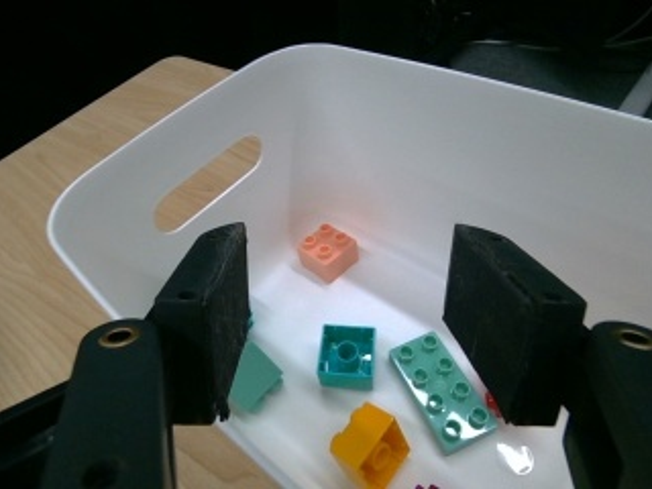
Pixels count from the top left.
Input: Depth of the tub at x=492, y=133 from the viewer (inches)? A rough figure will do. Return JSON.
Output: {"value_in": 9}
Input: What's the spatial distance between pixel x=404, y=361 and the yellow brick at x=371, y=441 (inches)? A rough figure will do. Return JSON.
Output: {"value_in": 2}
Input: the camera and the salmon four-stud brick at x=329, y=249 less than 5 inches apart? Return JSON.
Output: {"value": false}
